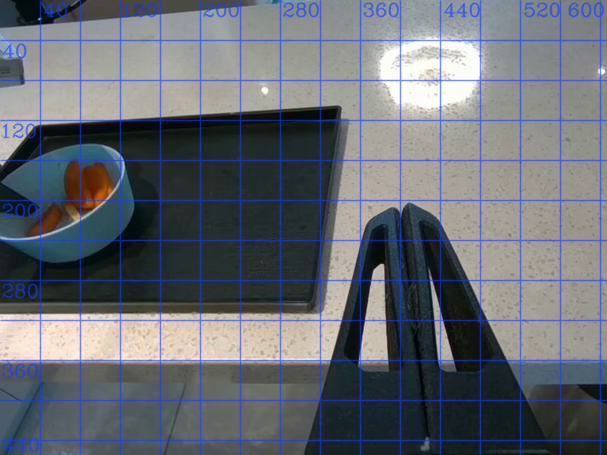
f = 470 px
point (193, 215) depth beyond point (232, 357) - 0.105 m.
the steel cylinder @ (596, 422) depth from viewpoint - 0.781 m.
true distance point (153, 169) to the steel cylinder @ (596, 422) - 0.845 m.
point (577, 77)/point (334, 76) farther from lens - Point (334, 76).
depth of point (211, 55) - 0.662 m.
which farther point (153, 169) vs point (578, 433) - Point (578, 433).
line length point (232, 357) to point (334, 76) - 0.368 m.
